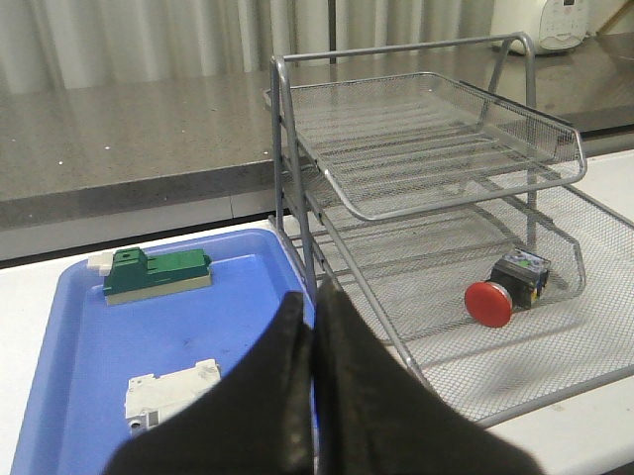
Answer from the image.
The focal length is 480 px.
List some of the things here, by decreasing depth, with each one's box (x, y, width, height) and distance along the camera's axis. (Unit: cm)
- white plastic part: [87, 251, 27, 25], 56.0 cm
- green plastic part: [103, 247, 108, 49], 55.8 cm
- metal wire rack: [269, 34, 365, 392], 45.8 cm
- blue tray: [12, 230, 290, 245], 42.4 cm
- white plastic part: [125, 359, 96, 76], 39.9 cm
- red and black object: [465, 248, 86, 80], 39.6 cm

